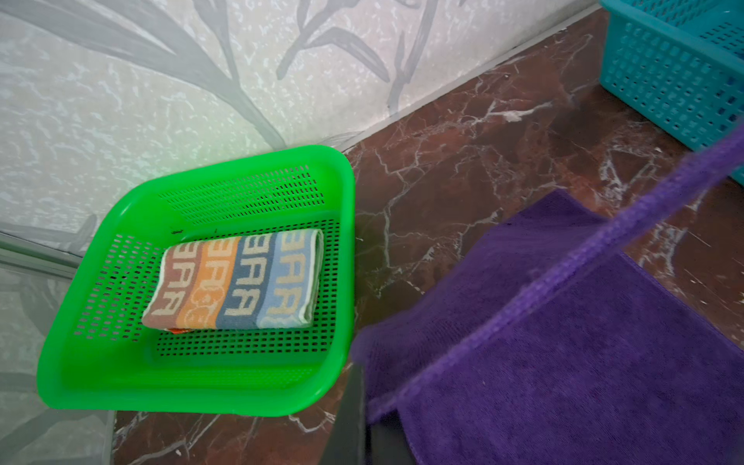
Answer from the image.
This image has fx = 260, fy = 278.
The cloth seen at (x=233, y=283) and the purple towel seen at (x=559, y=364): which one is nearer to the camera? the purple towel
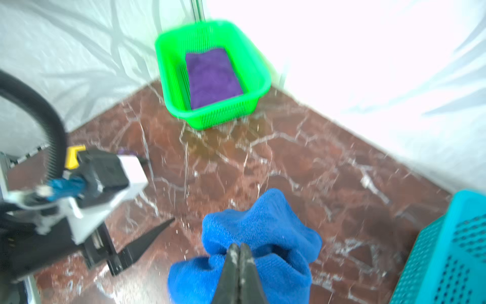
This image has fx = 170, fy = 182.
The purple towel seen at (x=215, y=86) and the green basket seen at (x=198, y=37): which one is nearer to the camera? the purple towel
